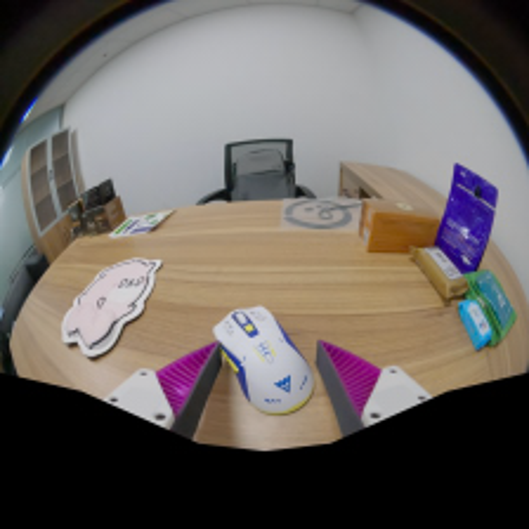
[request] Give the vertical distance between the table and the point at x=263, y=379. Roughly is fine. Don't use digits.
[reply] One inch.
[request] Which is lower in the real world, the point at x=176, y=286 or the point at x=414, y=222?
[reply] The point at x=176, y=286.
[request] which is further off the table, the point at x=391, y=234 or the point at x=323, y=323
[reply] The point at x=391, y=234.
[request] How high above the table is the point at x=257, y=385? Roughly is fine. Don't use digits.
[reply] One inch.
